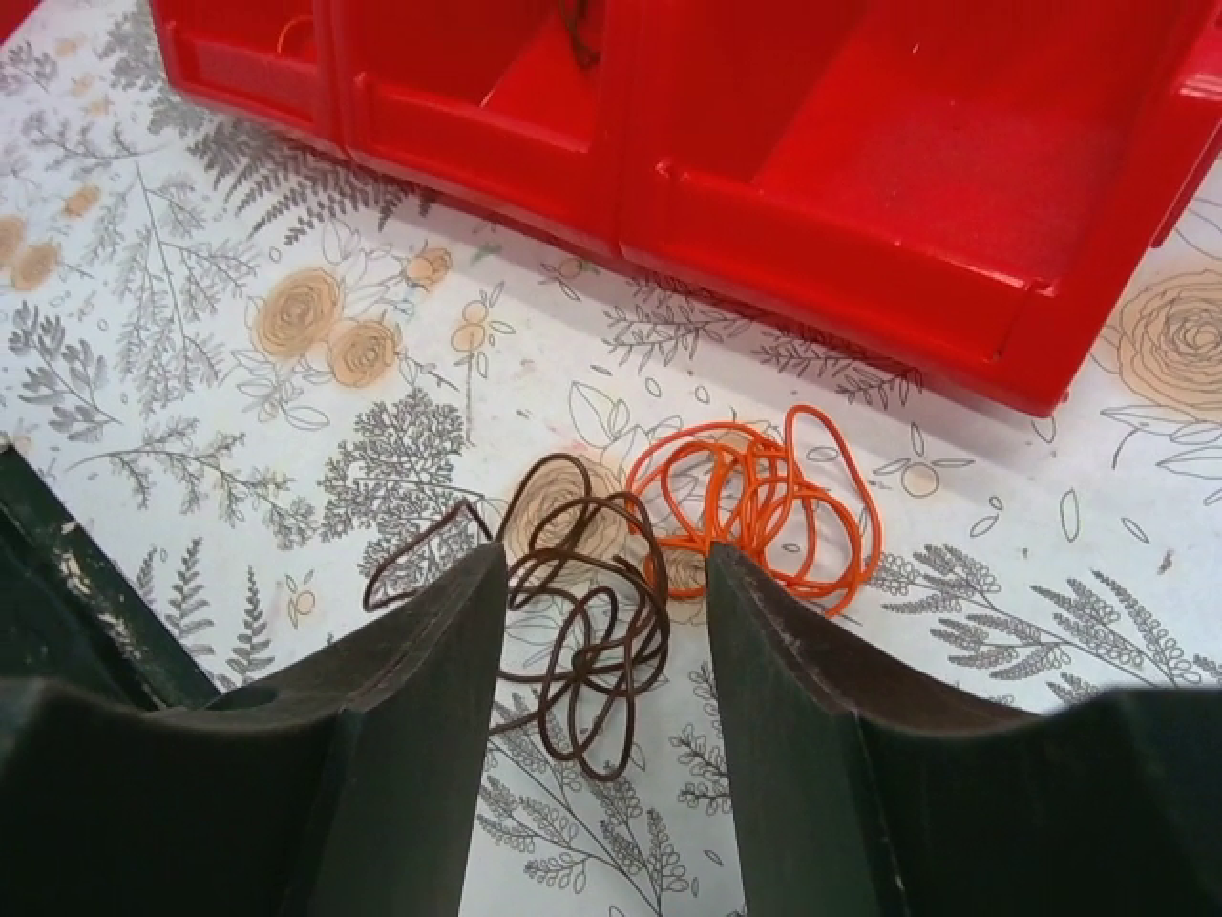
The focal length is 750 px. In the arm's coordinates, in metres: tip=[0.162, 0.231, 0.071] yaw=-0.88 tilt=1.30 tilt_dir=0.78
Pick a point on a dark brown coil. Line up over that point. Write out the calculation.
Dark brown coil: at (617, 660)
Where the gripper would land: (661, 610)
Gap right in the picture ≈ -0.016 m
Gap up in the picture ≈ -0.009 m
Picture right, in the arm's axes = (cos(yaw), sin(yaw)) = (cos(-0.88), sin(-0.88)) = (0.637, -0.771)
Picture up, in the arm's axes = (-sin(yaw), cos(yaw)) = (0.771, 0.637)
Move = gap right × picture right + gap up × picture up = -0.016 × (0.637, -0.771) + (-0.009) × (0.771, 0.637) = (-0.017, 0.007) m
Target = tip + move = (0.162, 0.231) + (-0.017, 0.007) = (0.145, 0.238) m
Length of the move = √((-0.017)² + 0.007²) = 0.018 m
Already lined up (within 0.02 m)? 0.018 < 0.02, so yes
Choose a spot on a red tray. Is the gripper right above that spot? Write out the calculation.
Red tray: at (940, 182)
Where the gripper would land: (661, 610)
Gap right in the picture ≈ 0.086 m
Gap up in the picture ≈ 0.122 m
Picture right, in the arm's axes = (cos(yaw), sin(yaw)) = (cos(-0.88), sin(-0.88)) = (0.637, -0.771)
Picture up, in the arm's axes = (-sin(yaw), cos(yaw)) = (0.771, 0.637)
Move = gap right × picture right + gap up × picture up = 0.086 × (0.637, -0.771) + 0.122 × (0.771, 0.637) = (0.149, 0.011) m
Target = tip + move = (0.162, 0.231) + (0.149, 0.011) = (0.311, 0.242) m
Length of the move = √(0.149² + 0.011²) = 0.149 m
Lined up (within 0.02 m)? 0.149 ≥ 0.02, so no
